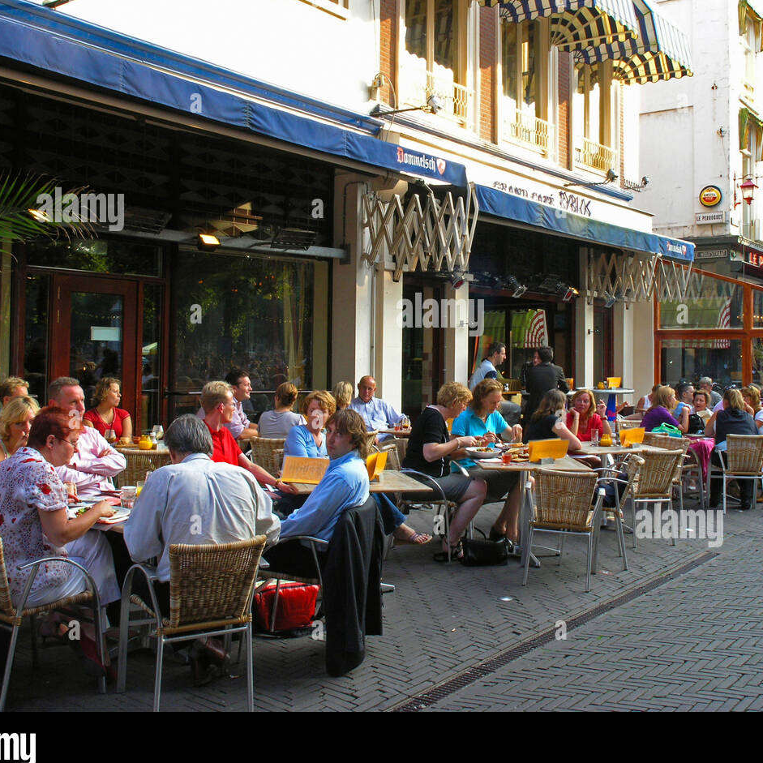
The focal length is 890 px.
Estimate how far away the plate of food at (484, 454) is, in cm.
779.7
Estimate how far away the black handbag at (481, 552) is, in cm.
752.7
